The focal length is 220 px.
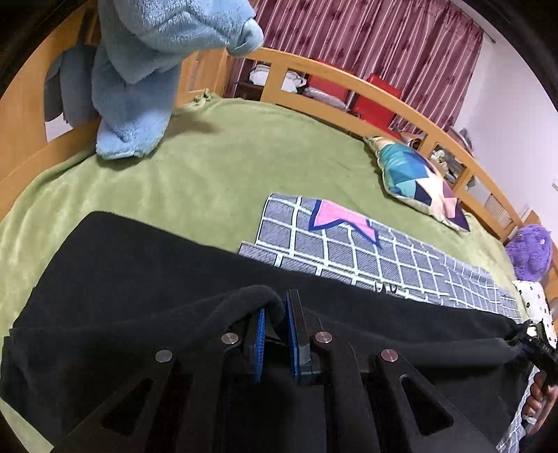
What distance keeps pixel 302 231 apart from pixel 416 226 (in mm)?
320

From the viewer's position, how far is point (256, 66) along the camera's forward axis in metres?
1.258

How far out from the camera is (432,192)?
0.455 metres

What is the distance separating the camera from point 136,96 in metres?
0.234

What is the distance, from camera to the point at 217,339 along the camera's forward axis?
0.075 m

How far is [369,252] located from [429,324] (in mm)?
129

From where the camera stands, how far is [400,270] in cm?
27.1

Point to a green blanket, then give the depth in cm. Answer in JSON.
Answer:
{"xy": [223, 167], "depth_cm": 32.6}

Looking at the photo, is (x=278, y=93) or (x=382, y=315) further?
(x=278, y=93)

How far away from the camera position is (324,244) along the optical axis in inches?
10.11

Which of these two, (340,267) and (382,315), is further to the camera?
(340,267)

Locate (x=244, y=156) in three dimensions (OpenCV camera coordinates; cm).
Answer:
(-5.8, -15.9, 37.3)

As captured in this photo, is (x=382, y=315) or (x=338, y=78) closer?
(x=382, y=315)

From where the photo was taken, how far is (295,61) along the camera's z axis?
1.765ft

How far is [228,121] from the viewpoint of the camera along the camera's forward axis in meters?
0.500

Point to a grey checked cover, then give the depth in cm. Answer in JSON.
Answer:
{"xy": [383, 258], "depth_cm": 27.8}

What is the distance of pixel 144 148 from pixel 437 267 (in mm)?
531

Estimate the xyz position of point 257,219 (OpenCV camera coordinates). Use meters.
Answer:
(-0.023, -0.029, 0.260)

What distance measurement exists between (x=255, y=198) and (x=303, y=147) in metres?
0.287
